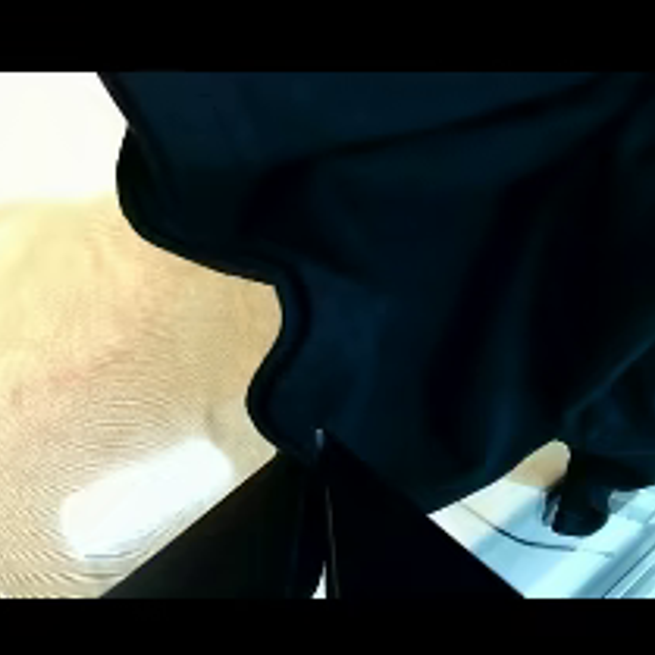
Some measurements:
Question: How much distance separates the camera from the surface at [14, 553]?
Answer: 19.3 cm

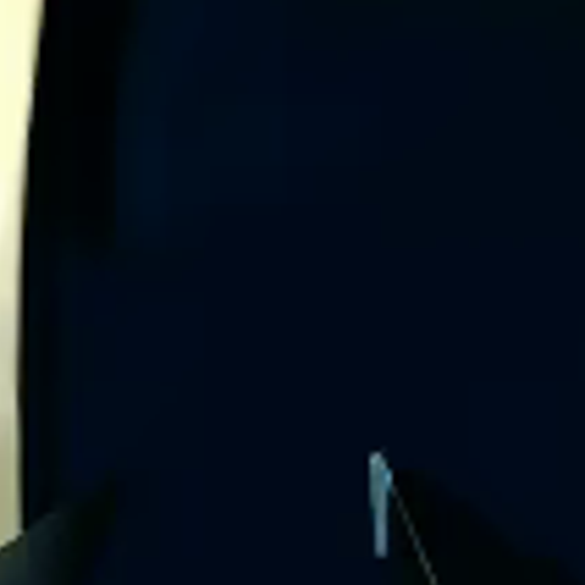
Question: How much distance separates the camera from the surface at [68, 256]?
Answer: 27.6 cm

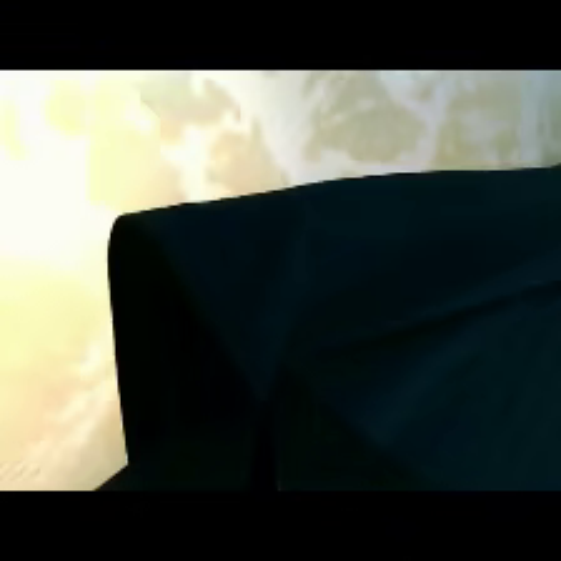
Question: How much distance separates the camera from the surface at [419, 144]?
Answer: 24.5 cm

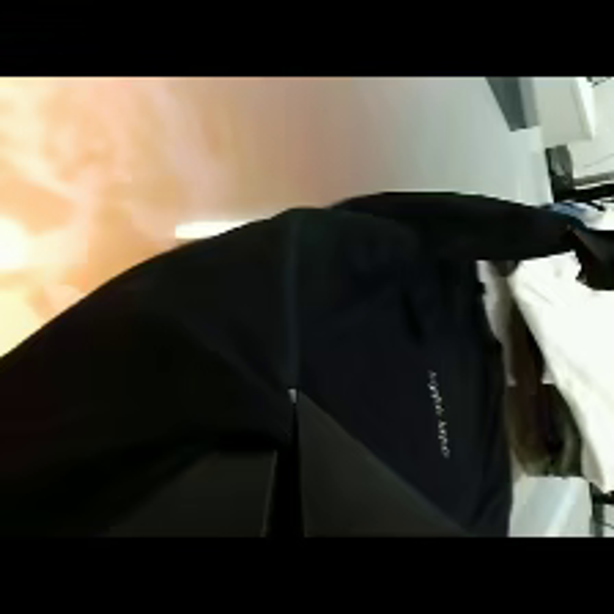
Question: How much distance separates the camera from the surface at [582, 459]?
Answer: 90.8 cm

